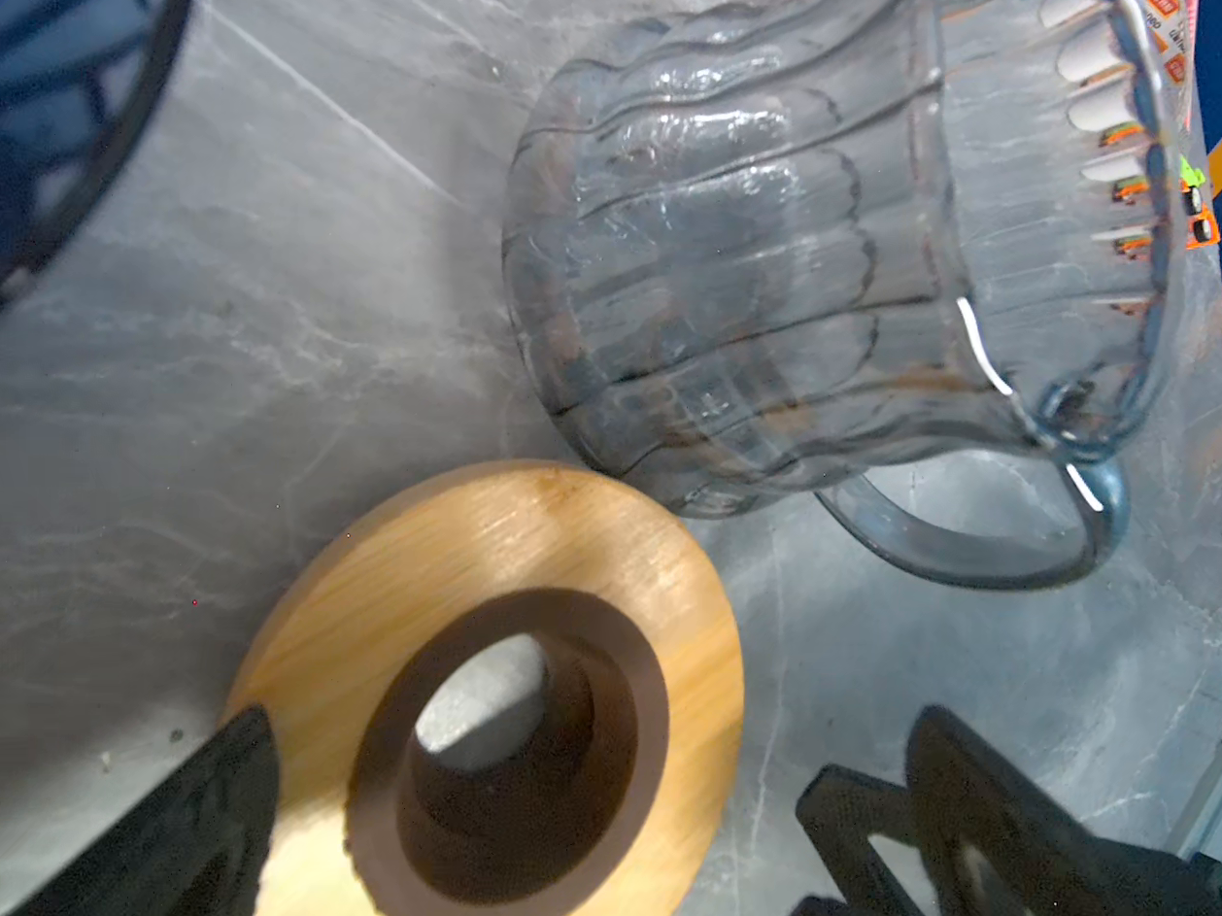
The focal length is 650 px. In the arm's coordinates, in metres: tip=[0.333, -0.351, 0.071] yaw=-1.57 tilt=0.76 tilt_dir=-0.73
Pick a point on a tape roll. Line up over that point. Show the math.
Tape roll: at (531, 861)
Going straight down, the gripper lands at: (450, 643)
Offset right in the picture ≈ 0.009 m
Offset up in the picture ≈ -0.034 m
Picture right, in the arm's axes = (cos(yaw), sin(yaw)) = (cos(-1.57), sin(-1.57)) = (0.001, -1.000)
Picture up, in the arm's axes = (-sin(yaw), cos(yaw)) = (1.000, 0.001)
Move = offset right × picture right + offset up × picture up = 0.009 × (0.001, -1.000) + (-0.034) × (1.000, 0.001) = (-0.034, -0.009) m
New position = tip + move = (0.333, -0.351) + (-0.034, -0.009) = (0.299, -0.360) m
Distance to move = √((-0.034)² + (-0.009)²) = 0.035 m
Lined up before the move (within 0.02 m)? 0.035 ≥ 0.02, so no
